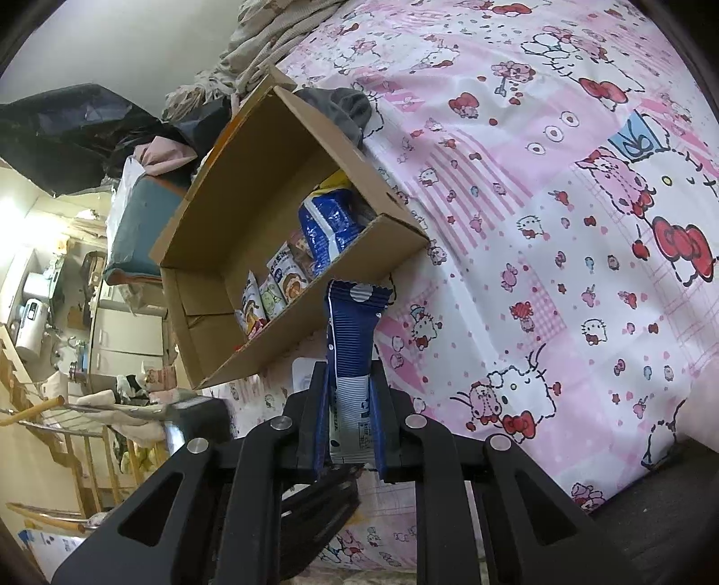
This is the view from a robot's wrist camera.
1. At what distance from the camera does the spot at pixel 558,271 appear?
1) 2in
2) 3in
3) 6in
3
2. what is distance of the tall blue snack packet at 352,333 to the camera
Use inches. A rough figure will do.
4in
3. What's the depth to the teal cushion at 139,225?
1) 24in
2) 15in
1
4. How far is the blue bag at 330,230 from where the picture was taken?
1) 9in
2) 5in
1
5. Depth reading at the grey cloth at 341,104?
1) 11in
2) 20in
1
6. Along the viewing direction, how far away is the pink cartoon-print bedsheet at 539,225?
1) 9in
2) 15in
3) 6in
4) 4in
3
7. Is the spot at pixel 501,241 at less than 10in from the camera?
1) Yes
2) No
1
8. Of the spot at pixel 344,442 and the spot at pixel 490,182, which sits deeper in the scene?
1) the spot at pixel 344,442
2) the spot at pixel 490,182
2
